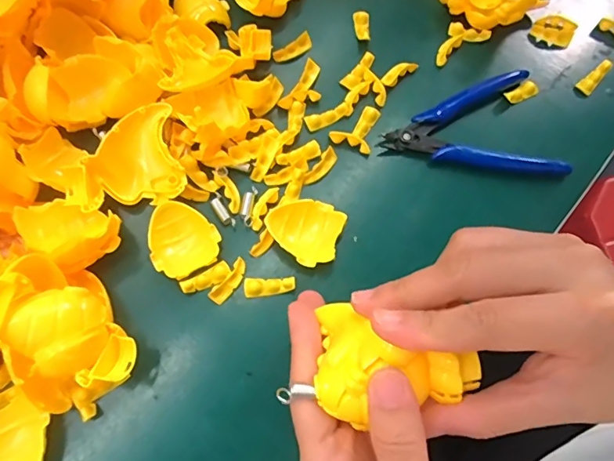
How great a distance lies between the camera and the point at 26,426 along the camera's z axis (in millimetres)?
245

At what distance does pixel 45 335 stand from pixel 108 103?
14.5cm

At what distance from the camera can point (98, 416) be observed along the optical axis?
252 millimetres

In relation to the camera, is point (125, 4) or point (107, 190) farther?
point (125, 4)

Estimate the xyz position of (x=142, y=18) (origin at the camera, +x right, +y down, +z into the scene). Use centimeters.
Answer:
(-11.0, -14.2, 31.7)

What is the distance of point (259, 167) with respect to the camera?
0.300m

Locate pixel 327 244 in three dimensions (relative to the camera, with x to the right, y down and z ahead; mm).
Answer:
(12, 8, 281)

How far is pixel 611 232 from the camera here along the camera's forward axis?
0.587 m

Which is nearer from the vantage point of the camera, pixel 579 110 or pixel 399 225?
pixel 399 225

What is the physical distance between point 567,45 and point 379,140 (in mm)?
169

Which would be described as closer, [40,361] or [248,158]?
[40,361]

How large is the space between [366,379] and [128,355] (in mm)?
125

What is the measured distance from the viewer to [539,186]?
0.320 metres

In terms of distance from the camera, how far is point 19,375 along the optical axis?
0.727 ft

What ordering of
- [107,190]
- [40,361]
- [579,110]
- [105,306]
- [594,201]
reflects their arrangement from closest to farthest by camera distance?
[40,361] < [105,306] < [107,190] < [579,110] < [594,201]

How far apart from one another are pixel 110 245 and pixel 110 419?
3.67 inches

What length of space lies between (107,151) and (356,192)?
0.152 m

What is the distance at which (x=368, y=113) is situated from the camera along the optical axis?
0.321 metres

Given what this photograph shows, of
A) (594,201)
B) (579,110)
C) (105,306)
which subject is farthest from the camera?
(594,201)

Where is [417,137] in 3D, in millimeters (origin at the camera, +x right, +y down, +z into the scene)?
(73, -61, 314)

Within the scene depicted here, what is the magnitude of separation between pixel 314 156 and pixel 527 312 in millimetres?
175

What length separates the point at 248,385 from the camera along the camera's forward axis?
26.3 centimetres

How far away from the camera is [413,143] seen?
31.3 centimetres
